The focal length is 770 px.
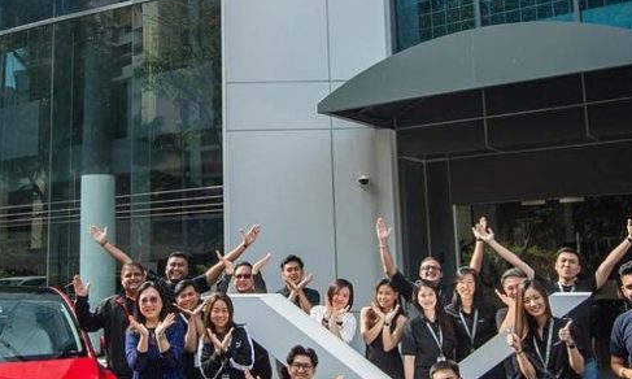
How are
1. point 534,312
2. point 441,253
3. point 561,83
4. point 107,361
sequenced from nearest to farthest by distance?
point 534,312, point 107,361, point 561,83, point 441,253

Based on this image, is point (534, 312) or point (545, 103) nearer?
point (534, 312)

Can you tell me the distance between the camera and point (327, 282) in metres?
10.7

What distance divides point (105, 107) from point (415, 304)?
24.8 ft

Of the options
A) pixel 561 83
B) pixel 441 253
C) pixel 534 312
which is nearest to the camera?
pixel 534 312

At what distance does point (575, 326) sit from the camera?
218 inches

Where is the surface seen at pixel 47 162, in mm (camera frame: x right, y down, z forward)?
(-4539, -451, 12788)

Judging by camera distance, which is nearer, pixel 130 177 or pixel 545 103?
pixel 545 103

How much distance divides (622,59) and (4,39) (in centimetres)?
1044

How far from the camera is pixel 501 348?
5.98 metres

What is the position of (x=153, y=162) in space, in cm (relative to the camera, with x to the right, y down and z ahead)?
(-252, -42, 1187)

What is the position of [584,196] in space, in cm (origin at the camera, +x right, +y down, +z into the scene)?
(374, 8, 1105)

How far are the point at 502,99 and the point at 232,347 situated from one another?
5.82m

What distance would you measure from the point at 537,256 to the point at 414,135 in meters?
2.59

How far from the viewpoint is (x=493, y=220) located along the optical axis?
11.7 m

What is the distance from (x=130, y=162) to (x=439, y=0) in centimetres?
533

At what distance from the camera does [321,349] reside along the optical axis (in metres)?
6.07

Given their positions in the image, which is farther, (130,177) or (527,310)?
(130,177)

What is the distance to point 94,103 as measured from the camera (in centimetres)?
1247

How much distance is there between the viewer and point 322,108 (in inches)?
378

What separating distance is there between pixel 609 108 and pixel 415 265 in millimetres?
3303

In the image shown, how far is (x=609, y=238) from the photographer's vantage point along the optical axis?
1094cm

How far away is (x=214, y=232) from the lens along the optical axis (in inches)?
444
